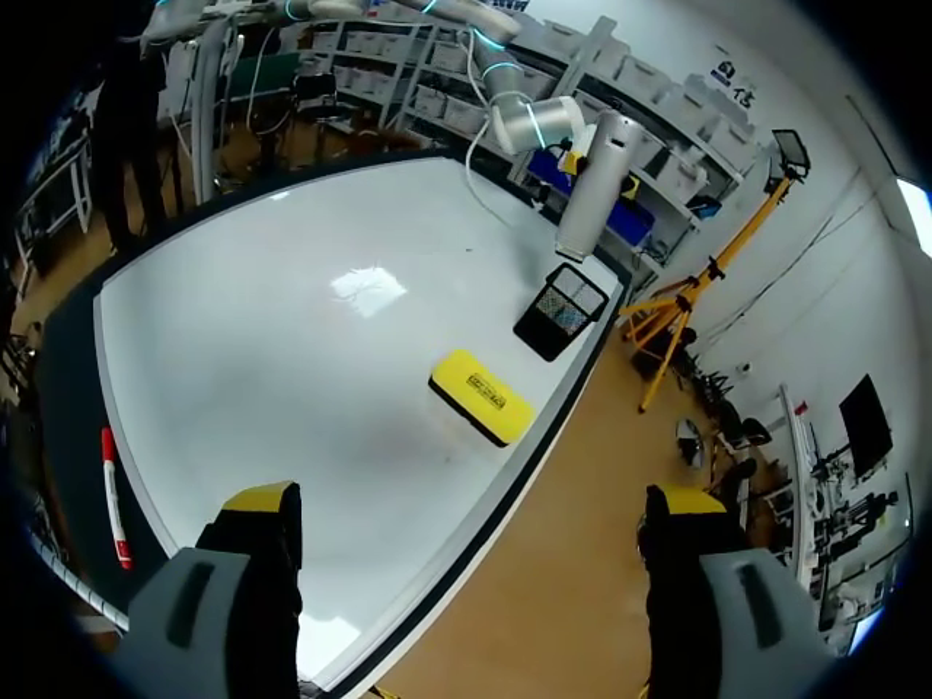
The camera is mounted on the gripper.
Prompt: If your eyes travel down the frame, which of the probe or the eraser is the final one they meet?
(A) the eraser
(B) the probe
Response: (A)

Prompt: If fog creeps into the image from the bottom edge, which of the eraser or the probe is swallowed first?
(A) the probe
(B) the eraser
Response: (B)

